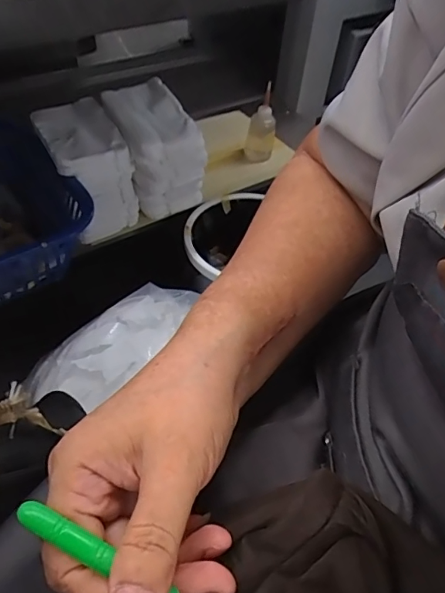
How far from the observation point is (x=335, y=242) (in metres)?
0.30

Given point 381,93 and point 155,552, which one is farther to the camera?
point 381,93

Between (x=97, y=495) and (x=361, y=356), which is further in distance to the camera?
(x=361, y=356)

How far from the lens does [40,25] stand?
0.68 meters

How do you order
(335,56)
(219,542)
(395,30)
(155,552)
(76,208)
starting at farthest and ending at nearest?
1. (335,56)
2. (76,208)
3. (395,30)
4. (219,542)
5. (155,552)

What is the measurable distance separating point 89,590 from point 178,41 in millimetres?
1743

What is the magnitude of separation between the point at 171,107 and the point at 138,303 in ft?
1.30

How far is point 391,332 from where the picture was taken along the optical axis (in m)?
0.28

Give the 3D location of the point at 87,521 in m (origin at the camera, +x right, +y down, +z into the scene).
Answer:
(-0.052, 0.087, 0.182)

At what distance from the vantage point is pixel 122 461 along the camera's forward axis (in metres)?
0.19

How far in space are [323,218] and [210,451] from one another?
0.579 feet

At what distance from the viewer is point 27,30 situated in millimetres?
695

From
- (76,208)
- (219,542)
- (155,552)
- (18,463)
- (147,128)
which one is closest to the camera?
(155,552)

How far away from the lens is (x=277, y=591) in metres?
0.19

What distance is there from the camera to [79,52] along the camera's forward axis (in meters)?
1.37

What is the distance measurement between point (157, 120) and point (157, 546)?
0.86 metres

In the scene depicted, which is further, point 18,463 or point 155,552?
point 18,463

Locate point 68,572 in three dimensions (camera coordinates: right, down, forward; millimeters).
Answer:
(-57, 102, 173)

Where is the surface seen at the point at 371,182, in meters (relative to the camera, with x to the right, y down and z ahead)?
(0.095, -0.072, 0.298)

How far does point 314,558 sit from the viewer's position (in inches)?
7.69

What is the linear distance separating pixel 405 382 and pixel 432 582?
0.09 m

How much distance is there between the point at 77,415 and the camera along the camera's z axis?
449mm

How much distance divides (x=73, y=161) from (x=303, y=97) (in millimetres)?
739
